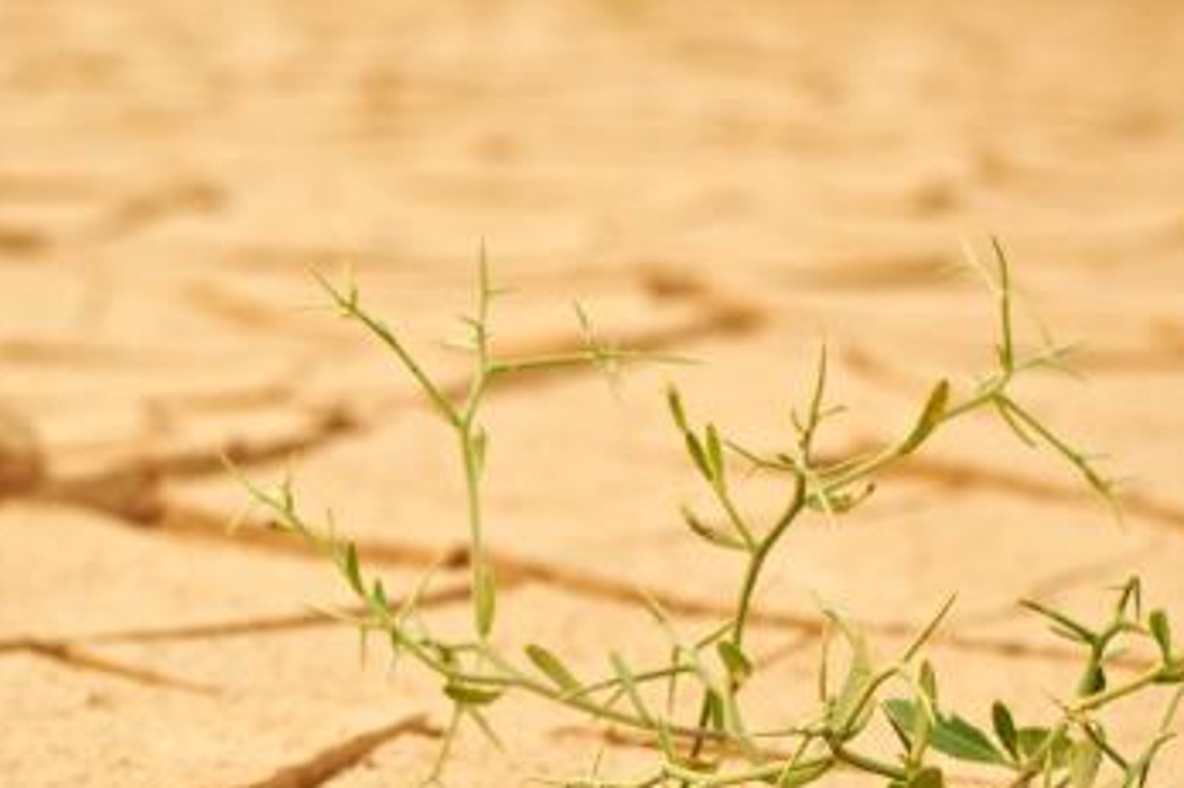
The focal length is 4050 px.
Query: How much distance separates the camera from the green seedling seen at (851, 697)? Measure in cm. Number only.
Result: 71.8
